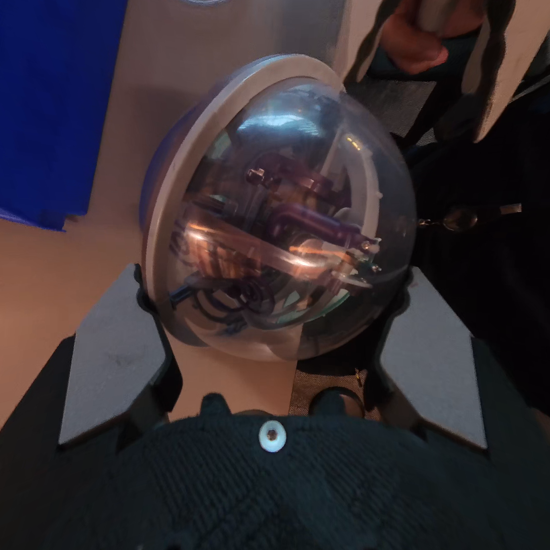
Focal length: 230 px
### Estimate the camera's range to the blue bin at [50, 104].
16.4 cm.

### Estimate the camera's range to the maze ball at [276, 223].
9.2 cm.

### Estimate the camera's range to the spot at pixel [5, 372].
23.1 cm.

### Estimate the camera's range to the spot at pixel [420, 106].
96.2 cm.

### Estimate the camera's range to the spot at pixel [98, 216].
22.7 cm.

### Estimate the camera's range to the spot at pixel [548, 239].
19.5 cm.

